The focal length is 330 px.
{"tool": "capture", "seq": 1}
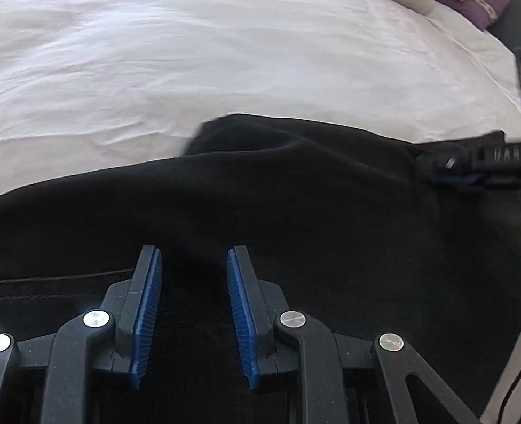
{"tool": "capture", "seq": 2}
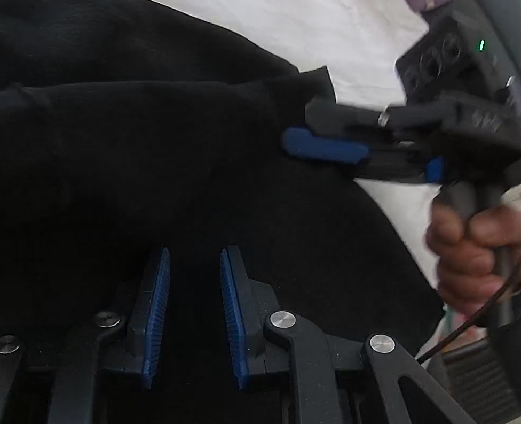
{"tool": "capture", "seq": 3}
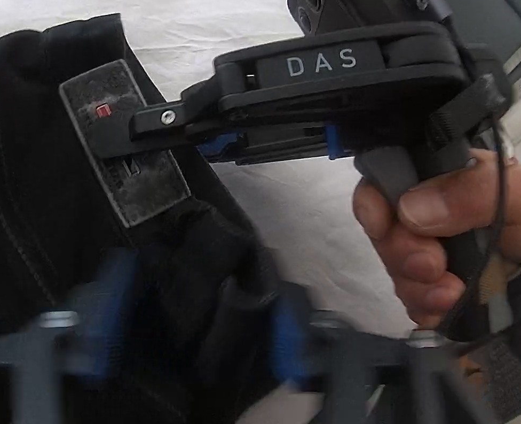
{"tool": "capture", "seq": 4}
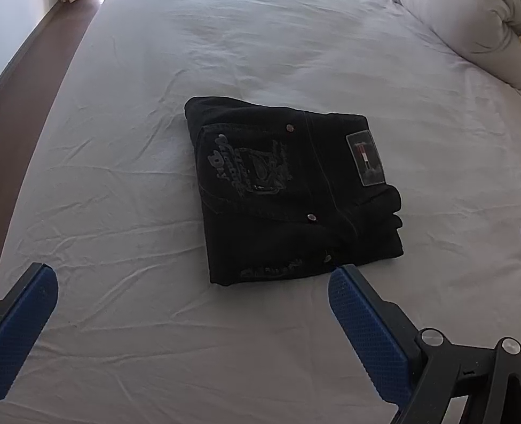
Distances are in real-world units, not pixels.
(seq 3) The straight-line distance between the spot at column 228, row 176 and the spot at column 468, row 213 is 7 in.
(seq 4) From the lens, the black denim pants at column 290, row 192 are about 16 in away.
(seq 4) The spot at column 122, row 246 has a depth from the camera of 14 in.
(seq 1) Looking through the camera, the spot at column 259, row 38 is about 13 in away.
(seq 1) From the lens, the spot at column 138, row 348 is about 3 in away.
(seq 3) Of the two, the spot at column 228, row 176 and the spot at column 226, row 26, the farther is the spot at column 226, row 26.
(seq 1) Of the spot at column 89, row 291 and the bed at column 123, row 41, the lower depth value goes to the spot at column 89, row 291.
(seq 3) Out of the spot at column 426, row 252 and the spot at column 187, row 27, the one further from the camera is the spot at column 187, row 27.
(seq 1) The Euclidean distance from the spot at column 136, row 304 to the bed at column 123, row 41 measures 10 in.
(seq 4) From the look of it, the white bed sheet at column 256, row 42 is 27 in from the camera.
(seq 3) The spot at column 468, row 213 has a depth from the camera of 4 in.
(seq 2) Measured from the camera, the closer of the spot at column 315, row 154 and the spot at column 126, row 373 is the spot at column 126, row 373.
